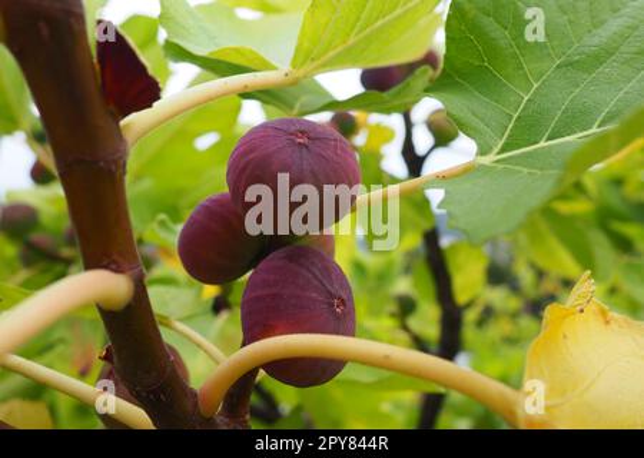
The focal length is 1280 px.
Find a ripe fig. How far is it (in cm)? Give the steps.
Location: (298, 309)
Edge pixels: (292, 246), (306, 385)
Span in the image = √((306 − 292)² + (385 − 246)²) = 140 px
Real span ≈ 4.9 cm
Distance = focal length × real span ÷ span in the image = 1280 × 4.9 ÷ 140 = 44.8 cm
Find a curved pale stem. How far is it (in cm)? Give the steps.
Location: (359, 354)
Edge pixels: (228, 359), (520, 394)
Span in the image = √((520 − 228)² + (394 − 359)²) = 294 px
Real span ≈ 9.0 cm
Distance = focal length × real span ÷ span in the image = 1280 × 9.0 ÷ 294 = 39.2 cm
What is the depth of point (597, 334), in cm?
41.3
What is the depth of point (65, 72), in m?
0.380
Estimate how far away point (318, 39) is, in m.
0.511
